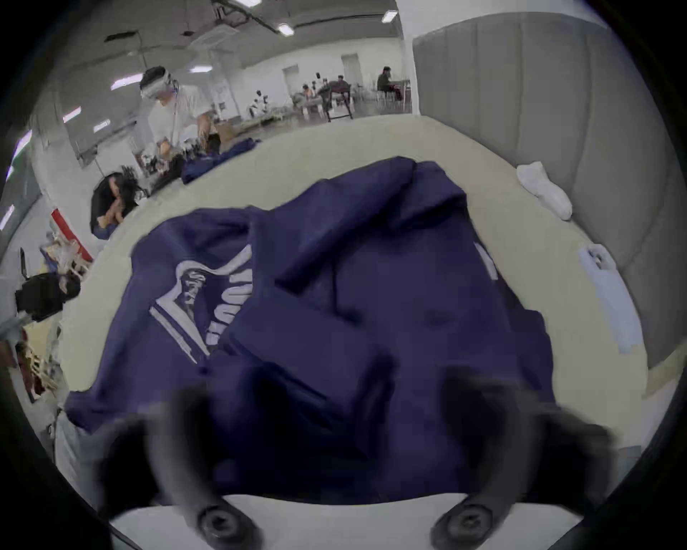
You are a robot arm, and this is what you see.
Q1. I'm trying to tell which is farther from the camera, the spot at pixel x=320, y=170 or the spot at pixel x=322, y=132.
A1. the spot at pixel x=322, y=132

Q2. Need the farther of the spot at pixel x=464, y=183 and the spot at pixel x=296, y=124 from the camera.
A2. the spot at pixel x=296, y=124

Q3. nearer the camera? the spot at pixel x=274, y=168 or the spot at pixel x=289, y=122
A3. the spot at pixel x=274, y=168

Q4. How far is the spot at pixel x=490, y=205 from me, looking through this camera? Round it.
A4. 22 centimeters

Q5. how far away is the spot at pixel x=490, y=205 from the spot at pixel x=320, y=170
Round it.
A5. 27 centimeters

